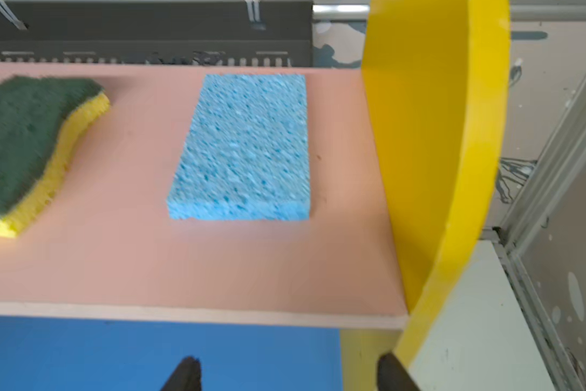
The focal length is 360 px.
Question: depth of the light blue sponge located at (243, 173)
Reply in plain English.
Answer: 199 millimeters from the camera.

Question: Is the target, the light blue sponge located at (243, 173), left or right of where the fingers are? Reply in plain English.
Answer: The answer is left.

